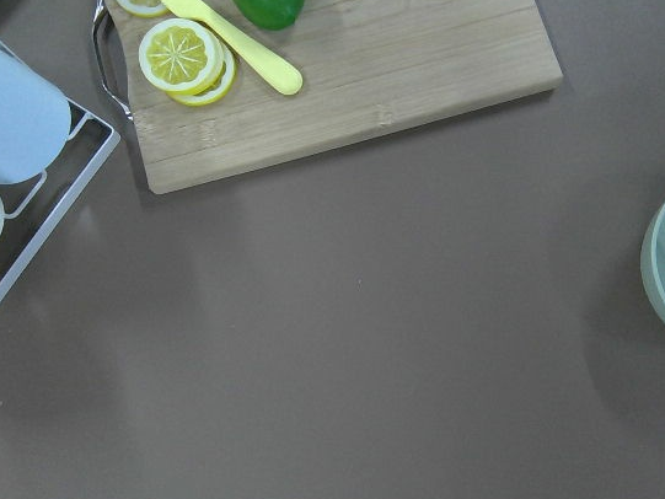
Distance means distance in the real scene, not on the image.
Operator: How far is the spot at column 73, row 82 from the spot at column 467, row 92?
Robot: Around 311 millimetres, point to point.
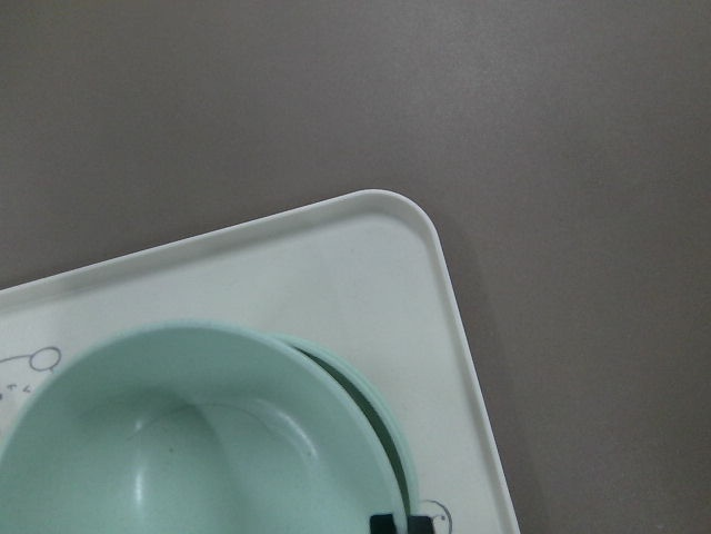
Operator: How far is the spot at column 141, row 73 from the spot at column 688, row 441?
Robot: Around 351 millimetres, point to point.
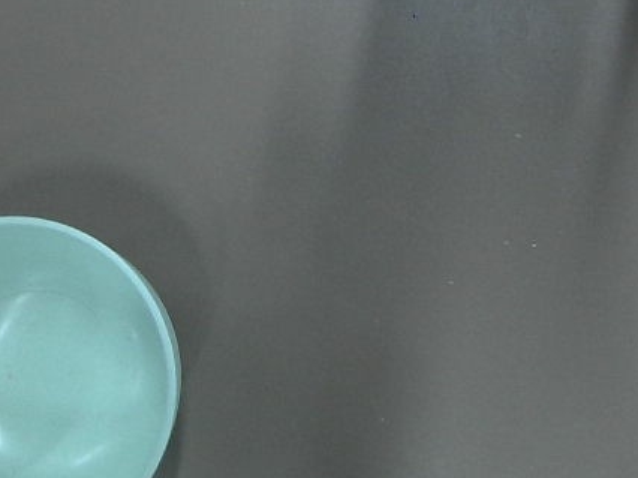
Operator: How far is the spot at column 255, row 438 from the spot at column 348, row 444?
Robot: Around 43 millimetres, point to point.
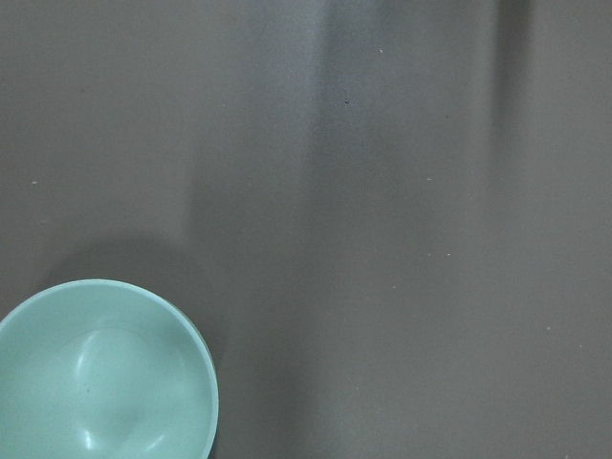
Operator: How far is the spot at column 568, row 90 from the spot at column 375, row 381?
Robot: Around 241 millimetres, point to point.
